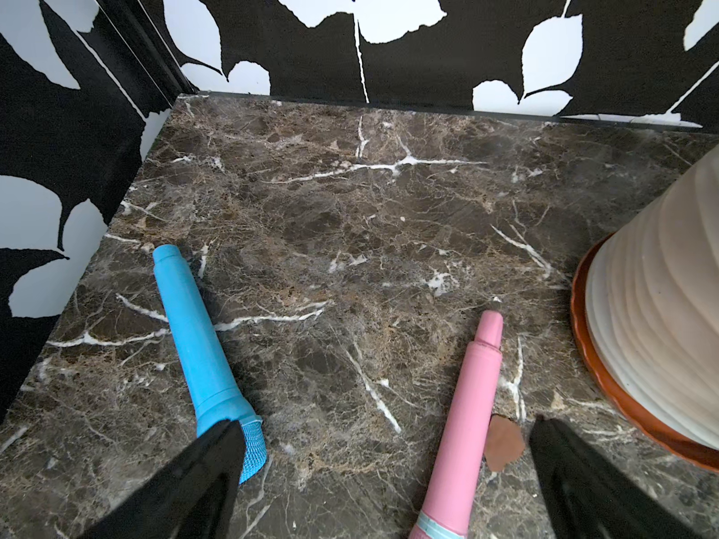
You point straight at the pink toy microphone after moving 4.1 centimetres to the right and 16.4 centimetres down.
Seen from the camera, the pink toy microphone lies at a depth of 21.7 centimetres.
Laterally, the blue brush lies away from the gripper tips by 13.7 centimetres to the left.
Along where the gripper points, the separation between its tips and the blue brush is 11.0 centimetres.
